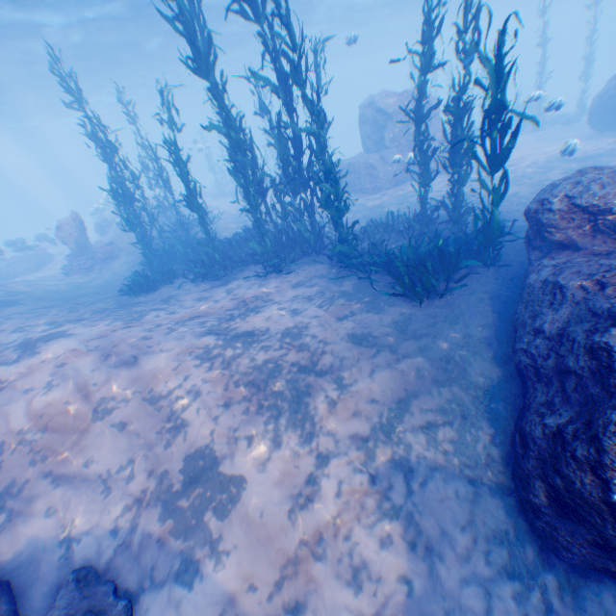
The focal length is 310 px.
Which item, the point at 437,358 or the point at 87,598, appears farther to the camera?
the point at 437,358

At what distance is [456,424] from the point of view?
4.61 metres

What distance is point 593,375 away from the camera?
3621mm

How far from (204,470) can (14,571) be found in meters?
2.65

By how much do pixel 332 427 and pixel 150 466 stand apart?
288 centimetres

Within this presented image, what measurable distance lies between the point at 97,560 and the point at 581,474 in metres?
5.97

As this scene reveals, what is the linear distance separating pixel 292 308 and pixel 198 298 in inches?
135

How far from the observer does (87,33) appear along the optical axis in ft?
67.3

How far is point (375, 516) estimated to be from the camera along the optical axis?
397cm

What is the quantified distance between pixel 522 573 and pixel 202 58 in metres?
11.2

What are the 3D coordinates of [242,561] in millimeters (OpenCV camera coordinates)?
(-826, 3176, 3857)

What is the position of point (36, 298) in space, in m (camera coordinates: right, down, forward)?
(-9.73, -0.33, 11.02)

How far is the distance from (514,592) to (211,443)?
4232mm

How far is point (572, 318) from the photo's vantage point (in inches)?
171

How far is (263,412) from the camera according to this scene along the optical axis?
5.11 metres

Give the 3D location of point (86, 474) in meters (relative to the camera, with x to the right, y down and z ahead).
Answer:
(-3.41, 2.57, 4.73)

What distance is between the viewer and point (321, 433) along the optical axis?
4750 millimetres

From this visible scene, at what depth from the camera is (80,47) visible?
73.0ft

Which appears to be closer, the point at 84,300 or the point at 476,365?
the point at 476,365

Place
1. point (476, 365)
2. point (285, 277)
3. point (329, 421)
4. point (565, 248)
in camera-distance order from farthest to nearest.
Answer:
point (285, 277), point (565, 248), point (476, 365), point (329, 421)

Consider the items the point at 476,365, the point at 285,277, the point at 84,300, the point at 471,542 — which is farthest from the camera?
the point at 84,300

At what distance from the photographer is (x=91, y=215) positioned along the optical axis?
1001 inches

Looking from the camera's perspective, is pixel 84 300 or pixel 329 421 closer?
pixel 329 421
